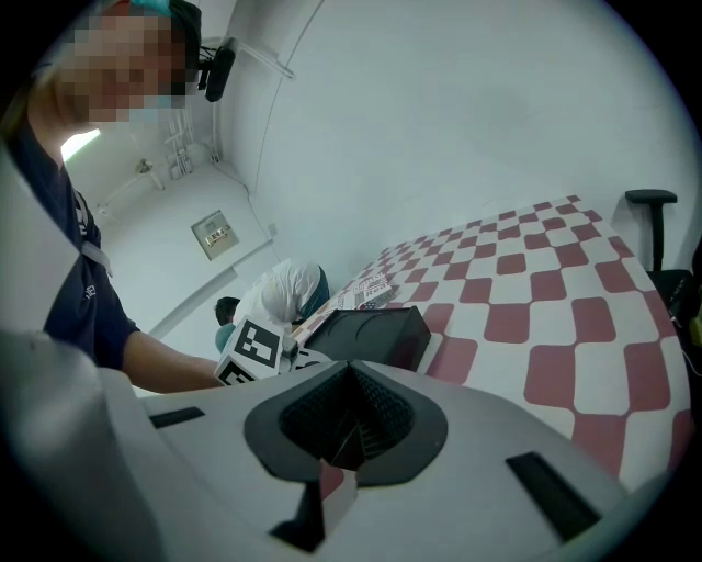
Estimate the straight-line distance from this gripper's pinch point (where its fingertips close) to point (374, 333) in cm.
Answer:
20.1

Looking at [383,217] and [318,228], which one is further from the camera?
[318,228]

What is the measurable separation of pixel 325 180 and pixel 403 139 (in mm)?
597

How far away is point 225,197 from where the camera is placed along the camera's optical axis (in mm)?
1835

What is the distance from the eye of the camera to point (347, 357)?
0.277m

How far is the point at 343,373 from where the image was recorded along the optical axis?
10.1cm

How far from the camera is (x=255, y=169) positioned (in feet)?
4.909

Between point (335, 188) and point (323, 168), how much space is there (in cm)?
15.6

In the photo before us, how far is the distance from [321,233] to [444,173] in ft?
3.503

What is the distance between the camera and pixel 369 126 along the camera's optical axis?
2.052ft

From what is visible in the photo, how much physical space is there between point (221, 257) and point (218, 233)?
12.87 inches

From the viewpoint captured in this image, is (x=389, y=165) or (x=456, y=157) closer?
(x=456, y=157)

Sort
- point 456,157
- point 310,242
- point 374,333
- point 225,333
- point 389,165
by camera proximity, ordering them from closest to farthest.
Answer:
point 374,333 → point 456,157 → point 389,165 → point 225,333 → point 310,242

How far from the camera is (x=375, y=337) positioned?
28.2 centimetres

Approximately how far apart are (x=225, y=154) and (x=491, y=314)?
308.1 centimetres

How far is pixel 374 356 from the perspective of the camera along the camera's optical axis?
0.243 m

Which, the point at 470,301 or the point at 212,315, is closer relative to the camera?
the point at 470,301

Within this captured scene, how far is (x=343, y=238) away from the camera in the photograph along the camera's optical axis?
127.5 centimetres

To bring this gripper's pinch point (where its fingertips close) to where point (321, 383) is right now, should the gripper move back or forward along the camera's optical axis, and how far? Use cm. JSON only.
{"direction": "back", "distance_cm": 2.5}

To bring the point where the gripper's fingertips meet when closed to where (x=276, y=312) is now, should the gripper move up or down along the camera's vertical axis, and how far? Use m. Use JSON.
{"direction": "down", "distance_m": 0.129}

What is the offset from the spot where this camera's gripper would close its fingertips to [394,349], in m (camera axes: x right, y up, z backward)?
(0.069, -0.047, -0.113)

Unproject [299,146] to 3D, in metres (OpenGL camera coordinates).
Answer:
(-0.350, 0.921, -0.951)

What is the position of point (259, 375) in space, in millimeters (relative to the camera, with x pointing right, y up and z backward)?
(-94, -101, -145)

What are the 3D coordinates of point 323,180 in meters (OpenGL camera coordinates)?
(-0.187, 0.672, -1.033)

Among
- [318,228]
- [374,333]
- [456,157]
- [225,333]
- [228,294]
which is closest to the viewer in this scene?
[374,333]

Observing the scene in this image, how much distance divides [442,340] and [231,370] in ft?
1.051

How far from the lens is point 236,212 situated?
192.2 cm
